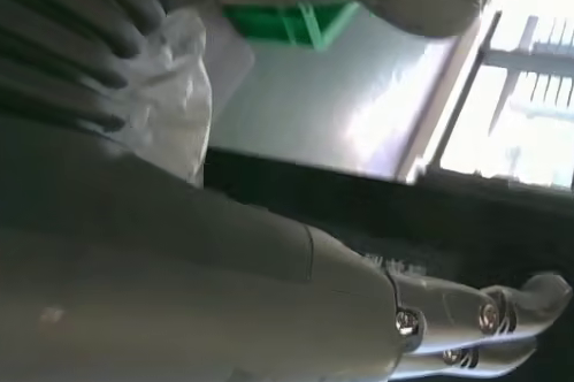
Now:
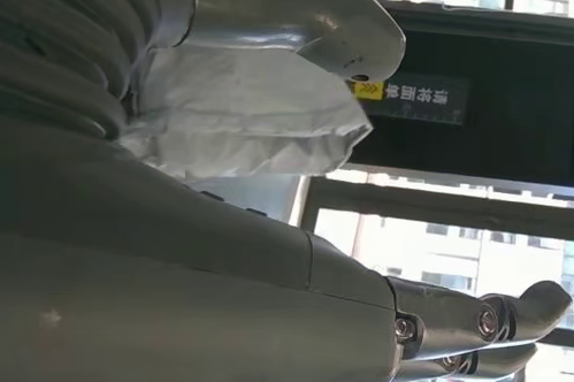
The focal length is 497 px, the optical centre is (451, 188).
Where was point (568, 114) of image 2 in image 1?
out of view
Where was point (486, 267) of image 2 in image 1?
out of view
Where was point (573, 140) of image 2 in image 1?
out of view
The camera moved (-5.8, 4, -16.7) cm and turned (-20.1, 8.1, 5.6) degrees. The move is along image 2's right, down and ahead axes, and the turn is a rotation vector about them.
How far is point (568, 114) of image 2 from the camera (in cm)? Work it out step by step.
Match in image 1: out of view, so can't triangulate
Depth by eye ≈ 42.6 cm
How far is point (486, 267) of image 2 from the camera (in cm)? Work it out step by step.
Match in image 1: out of view, so can't triangulate
Depth by eye ≈ 226.8 cm
